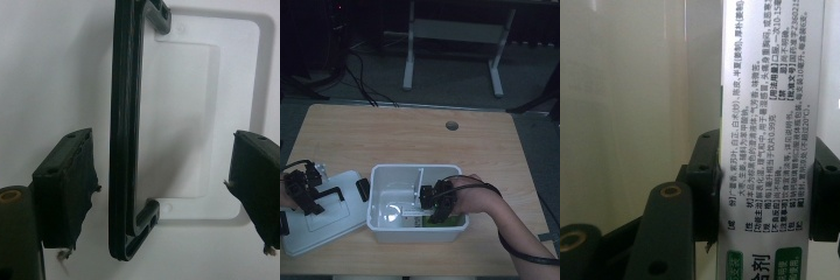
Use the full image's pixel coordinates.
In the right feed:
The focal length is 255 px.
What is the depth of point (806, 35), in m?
0.07
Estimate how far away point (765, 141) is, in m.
0.07
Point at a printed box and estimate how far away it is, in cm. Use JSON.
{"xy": [770, 117], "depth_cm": 7.4}
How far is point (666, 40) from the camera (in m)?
0.16
